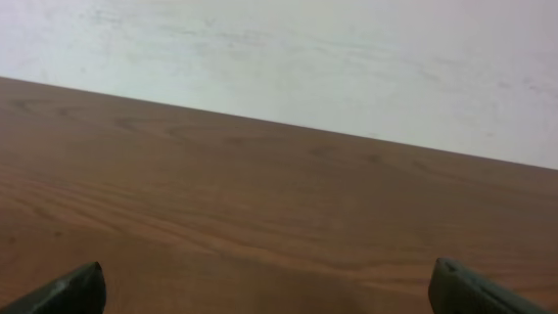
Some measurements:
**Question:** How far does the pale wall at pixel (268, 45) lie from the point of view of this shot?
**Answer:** 54.4 centimetres

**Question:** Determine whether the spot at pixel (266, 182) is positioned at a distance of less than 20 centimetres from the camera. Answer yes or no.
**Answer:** no

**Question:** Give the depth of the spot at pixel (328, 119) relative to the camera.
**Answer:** 58.2 centimetres

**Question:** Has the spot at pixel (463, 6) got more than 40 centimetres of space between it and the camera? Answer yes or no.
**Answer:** yes

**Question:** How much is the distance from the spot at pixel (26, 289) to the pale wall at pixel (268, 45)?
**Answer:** 44.9 centimetres

